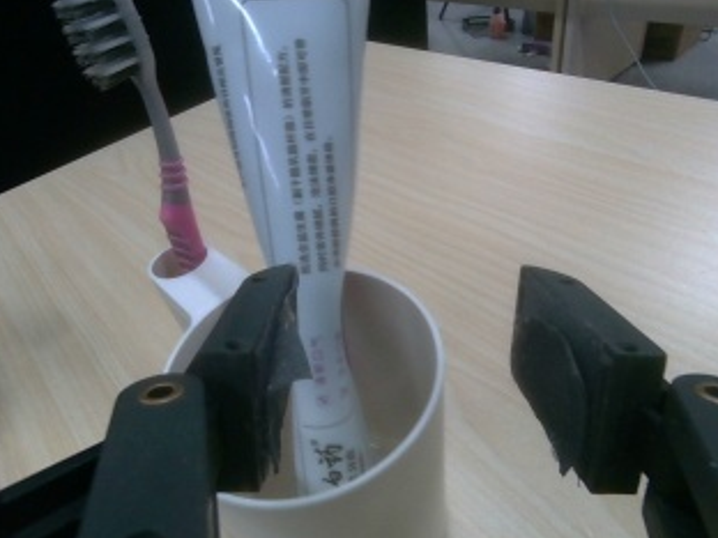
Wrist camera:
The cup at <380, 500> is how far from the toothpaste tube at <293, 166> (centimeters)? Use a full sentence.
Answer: A string stretched from the toothpaste tube at <293, 166> to the cup at <380, 500> would measure 8.0 cm.
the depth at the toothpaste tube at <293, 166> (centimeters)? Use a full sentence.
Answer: Seen from the camera, the toothpaste tube at <293, 166> lies at a depth of 11.8 cm.
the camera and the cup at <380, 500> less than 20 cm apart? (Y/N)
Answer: Y
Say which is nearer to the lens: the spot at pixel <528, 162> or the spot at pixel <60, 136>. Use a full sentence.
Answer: The nearer to the camera, of the spot at pixel <528, 162> and the spot at pixel <60, 136>, is the spot at pixel <528, 162>.
